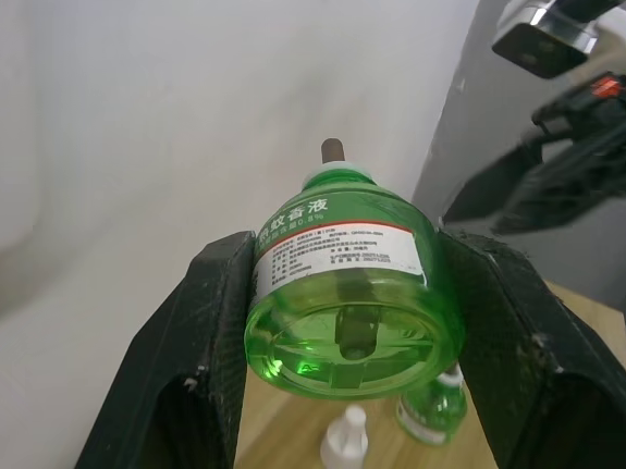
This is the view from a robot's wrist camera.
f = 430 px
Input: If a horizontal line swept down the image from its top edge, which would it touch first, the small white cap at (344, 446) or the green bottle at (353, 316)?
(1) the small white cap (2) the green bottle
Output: 2
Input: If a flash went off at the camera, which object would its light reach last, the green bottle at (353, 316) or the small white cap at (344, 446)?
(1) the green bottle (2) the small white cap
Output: 2
